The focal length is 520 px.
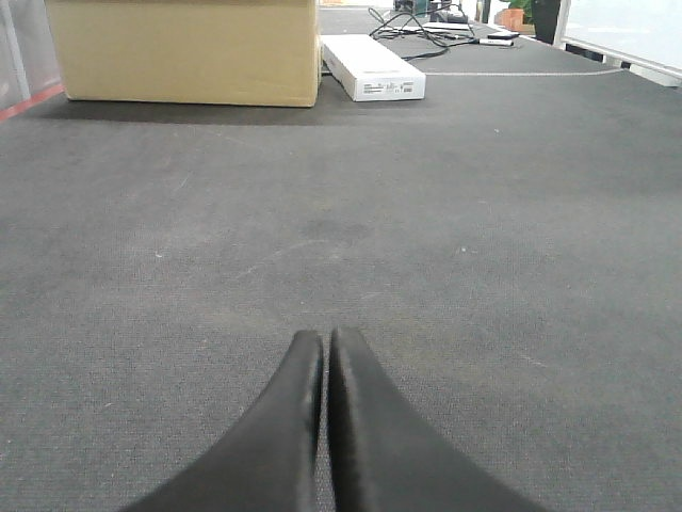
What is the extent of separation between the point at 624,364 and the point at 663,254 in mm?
185

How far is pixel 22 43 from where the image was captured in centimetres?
112.7

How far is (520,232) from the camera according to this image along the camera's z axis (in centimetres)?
52.7

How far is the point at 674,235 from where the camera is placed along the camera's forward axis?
1.721 ft

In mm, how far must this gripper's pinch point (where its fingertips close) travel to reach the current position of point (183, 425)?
219

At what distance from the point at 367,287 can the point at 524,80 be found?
955mm

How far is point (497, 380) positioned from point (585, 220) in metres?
0.29

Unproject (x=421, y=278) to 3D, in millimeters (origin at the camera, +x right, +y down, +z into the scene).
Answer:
(80, 39, 448)

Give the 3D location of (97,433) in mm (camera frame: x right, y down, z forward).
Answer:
(-130, 114, 301)

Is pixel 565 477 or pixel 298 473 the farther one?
pixel 565 477

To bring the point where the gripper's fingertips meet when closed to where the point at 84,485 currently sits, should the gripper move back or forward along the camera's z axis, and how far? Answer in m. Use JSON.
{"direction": "forward", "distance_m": 0.151}

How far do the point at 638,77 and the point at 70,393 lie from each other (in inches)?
52.55

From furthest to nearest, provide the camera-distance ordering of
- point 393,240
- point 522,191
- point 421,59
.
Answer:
point 421,59 → point 522,191 → point 393,240

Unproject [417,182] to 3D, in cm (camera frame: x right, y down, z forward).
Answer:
(10.9, -6.1, 64.4)

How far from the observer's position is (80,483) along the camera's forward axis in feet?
0.89

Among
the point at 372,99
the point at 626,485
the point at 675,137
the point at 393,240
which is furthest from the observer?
the point at 372,99

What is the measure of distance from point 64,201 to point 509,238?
47.5 cm

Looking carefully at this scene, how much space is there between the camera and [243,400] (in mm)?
323

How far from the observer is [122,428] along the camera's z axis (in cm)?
30.4

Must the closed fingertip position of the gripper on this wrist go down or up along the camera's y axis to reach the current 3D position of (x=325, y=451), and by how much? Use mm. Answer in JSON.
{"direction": "down", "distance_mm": 89}

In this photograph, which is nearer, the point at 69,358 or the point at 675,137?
the point at 69,358

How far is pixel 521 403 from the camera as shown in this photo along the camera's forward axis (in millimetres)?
323

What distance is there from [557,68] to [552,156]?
712 millimetres

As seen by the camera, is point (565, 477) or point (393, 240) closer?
point (565, 477)

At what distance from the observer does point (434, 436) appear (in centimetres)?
7.6

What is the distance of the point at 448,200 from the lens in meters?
0.60

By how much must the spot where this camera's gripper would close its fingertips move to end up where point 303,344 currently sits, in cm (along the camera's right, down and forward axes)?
(-0.5, -0.8, -1.4)
